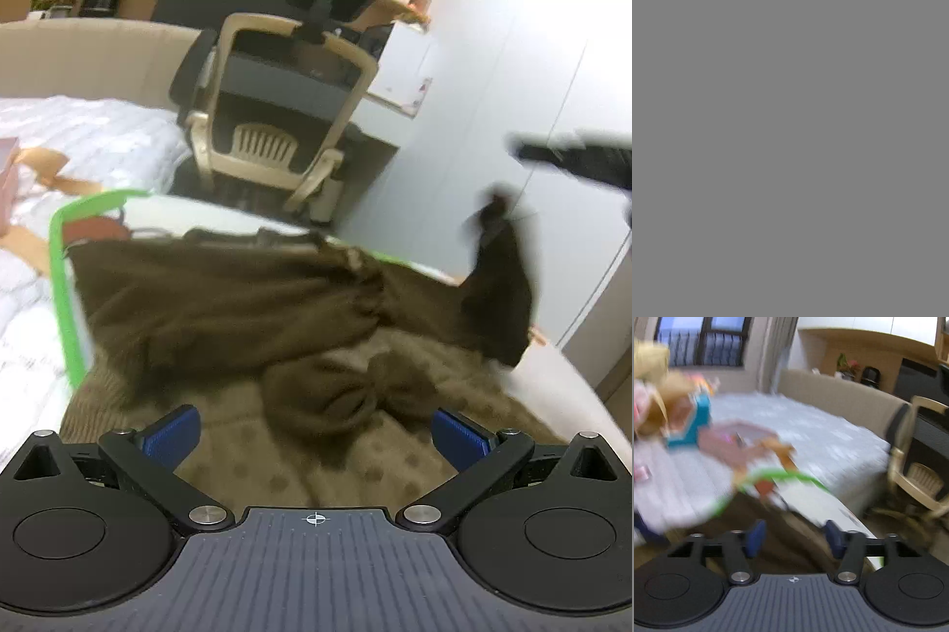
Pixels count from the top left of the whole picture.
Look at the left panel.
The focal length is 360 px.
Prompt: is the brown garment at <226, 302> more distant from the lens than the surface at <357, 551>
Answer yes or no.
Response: yes

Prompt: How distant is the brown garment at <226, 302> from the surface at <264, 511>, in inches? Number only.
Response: 7.9

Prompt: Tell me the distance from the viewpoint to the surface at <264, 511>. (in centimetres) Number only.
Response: 6.1

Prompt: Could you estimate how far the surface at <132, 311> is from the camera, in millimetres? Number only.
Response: 212

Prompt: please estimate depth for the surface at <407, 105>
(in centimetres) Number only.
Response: 140.0

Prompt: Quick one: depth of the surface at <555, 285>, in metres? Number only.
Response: 0.774

